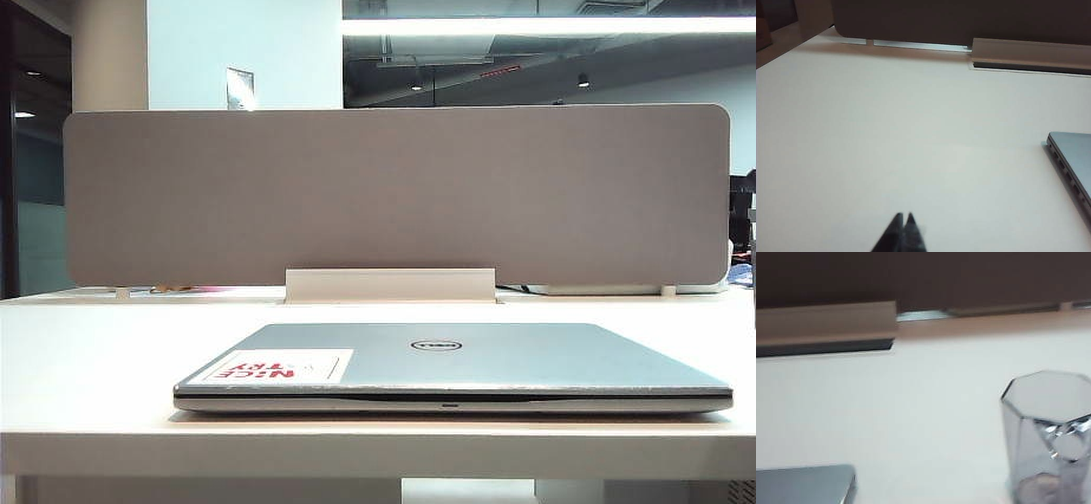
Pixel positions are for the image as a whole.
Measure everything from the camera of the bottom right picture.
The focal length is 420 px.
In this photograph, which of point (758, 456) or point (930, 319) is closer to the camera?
point (758, 456)

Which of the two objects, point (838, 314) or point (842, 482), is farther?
point (838, 314)

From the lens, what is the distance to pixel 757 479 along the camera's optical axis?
0.400 meters

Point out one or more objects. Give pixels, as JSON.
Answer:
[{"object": "water cup", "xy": [1052, 451]}]

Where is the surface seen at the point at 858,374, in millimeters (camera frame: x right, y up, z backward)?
(-96, 6, -626)

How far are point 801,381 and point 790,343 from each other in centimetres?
17.1

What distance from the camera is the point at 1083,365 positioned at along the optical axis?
57.1cm

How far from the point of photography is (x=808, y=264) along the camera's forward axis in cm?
75.4

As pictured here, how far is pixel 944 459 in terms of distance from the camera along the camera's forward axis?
1.393 feet

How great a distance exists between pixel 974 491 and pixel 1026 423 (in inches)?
4.47

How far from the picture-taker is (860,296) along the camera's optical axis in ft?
2.544

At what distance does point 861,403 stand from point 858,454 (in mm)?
106

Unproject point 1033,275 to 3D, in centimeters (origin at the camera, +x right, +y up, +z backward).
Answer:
(19.7, 18.4, -72.7)

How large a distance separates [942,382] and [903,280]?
0.264 m

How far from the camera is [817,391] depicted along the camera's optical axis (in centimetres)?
59.2

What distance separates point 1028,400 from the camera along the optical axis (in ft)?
1.136

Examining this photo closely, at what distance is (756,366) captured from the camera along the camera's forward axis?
2.272 feet

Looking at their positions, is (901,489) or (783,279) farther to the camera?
(783,279)
